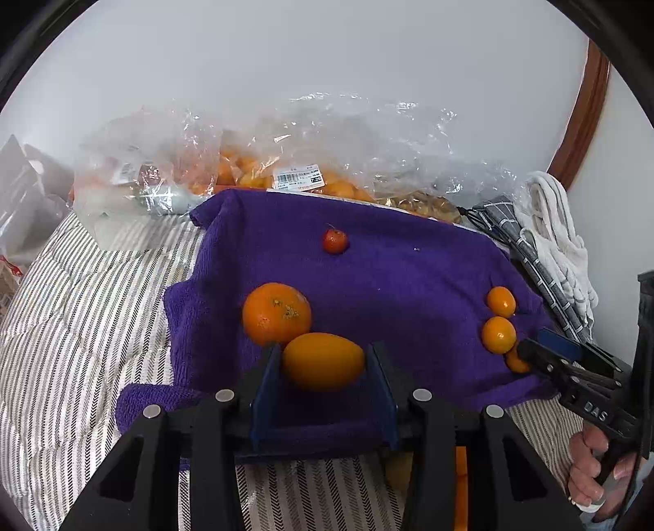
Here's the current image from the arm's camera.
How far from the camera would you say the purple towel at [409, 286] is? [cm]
22.3cm

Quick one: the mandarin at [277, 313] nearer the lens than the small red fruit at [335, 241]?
yep

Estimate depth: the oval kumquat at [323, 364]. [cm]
10.4cm

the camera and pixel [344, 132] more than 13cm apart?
yep

